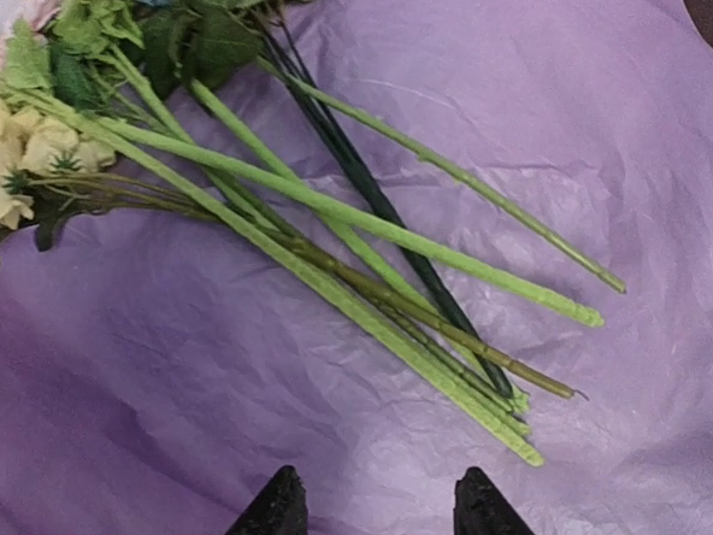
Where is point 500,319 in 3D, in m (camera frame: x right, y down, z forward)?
(0.066, 0.024, 0.178)

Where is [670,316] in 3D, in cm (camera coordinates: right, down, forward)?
(16.1, 2.4, 16.4)

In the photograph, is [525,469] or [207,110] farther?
[207,110]

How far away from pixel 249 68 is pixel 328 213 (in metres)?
0.125

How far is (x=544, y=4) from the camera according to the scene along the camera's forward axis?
19.8 cm

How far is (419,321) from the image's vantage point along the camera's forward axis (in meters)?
0.172

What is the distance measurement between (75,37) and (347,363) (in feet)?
0.991

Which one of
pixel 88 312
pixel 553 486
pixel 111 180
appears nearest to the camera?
pixel 553 486

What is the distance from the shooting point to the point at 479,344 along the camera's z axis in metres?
0.163

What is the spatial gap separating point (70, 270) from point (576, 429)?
306 millimetres

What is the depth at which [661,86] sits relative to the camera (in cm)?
17.1

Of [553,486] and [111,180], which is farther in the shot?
[111,180]

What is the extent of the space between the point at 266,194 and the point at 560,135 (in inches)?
6.14

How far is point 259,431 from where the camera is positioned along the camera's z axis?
0.175 m

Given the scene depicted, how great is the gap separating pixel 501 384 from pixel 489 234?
70 millimetres

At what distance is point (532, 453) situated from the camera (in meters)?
0.159

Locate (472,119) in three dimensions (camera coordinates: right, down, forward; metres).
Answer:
(0.059, -0.076, 0.193)

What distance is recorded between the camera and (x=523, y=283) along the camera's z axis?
0.537ft

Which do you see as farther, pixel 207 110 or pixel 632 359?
pixel 207 110

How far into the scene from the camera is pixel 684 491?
0.145 metres

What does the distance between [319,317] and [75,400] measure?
139 mm

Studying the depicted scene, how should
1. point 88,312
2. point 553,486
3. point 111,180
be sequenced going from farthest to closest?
point 88,312 > point 111,180 > point 553,486

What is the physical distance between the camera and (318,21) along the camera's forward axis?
0.736 ft
